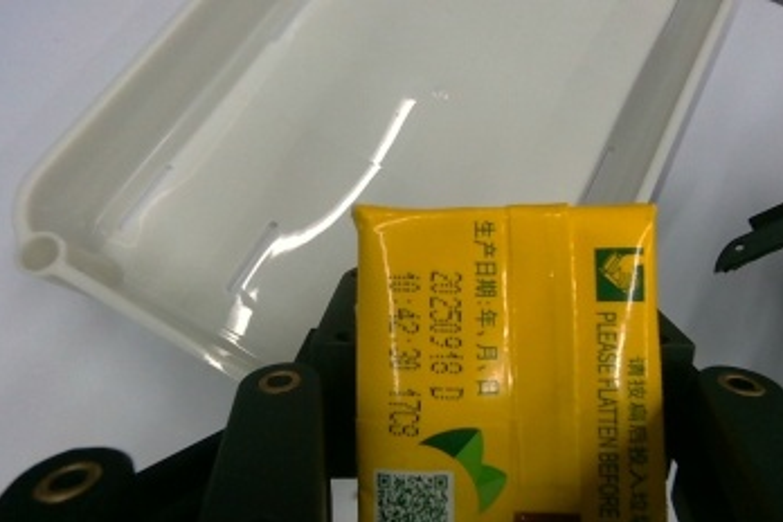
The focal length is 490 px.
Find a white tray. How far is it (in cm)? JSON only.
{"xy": [295, 106], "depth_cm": 23.9}
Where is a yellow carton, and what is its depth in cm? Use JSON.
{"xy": [511, 370], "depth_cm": 6.9}
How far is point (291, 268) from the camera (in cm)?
21.5
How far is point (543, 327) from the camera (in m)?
0.070
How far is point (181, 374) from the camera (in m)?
0.196
